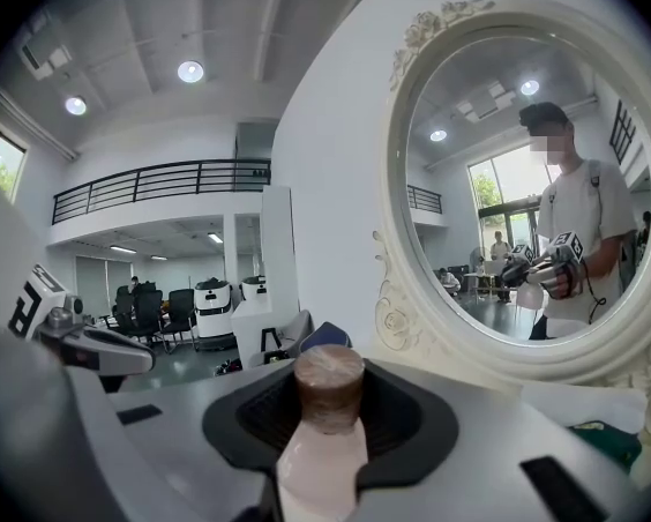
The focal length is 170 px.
* **pixel of the small container:** (330, 388)
